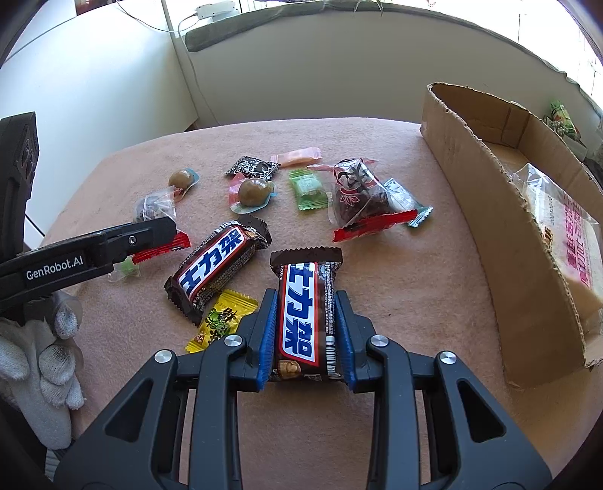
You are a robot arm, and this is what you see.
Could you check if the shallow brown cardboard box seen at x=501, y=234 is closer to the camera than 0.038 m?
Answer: nope
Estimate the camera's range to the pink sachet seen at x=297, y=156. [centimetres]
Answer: Its depth is about 20.4 cm.
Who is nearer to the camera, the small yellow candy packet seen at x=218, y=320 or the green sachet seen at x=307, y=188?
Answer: The small yellow candy packet, it seems.
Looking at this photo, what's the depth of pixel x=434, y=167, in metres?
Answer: 0.180 m or so.
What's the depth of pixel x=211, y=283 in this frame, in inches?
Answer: Roughly 5.0 in.
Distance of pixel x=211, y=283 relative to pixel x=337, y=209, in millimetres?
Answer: About 92 mm.
